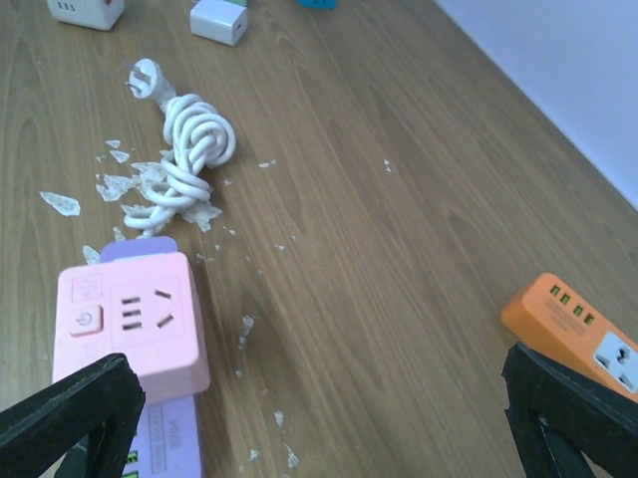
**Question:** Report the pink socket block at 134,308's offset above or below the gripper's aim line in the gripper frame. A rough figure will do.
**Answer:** You'd move 4 cm down.

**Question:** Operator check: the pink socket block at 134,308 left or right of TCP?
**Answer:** From what I can see, left.

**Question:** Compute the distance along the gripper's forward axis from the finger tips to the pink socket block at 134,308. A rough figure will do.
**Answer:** Approximately 8 cm.

